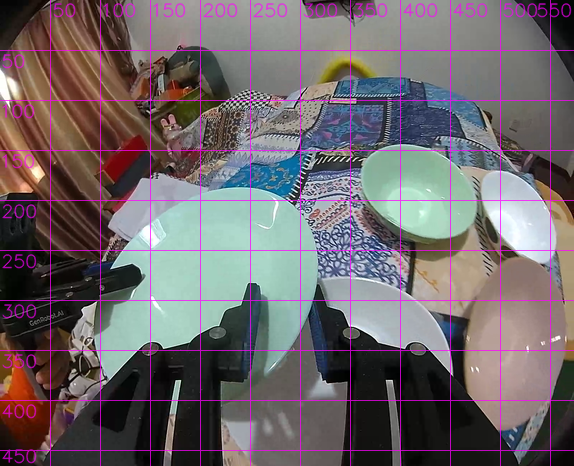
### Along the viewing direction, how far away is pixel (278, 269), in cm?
13.7 cm

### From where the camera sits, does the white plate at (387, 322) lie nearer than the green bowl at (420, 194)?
Yep

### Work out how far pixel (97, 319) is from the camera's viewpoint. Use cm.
13.5 cm

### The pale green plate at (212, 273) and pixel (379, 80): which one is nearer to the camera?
The pale green plate at (212, 273)

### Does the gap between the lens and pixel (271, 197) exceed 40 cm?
Nope

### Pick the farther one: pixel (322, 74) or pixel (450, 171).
Pixel (322, 74)

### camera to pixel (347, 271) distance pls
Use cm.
21.7 cm

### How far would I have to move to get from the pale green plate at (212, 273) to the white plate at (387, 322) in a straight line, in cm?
15.2 cm

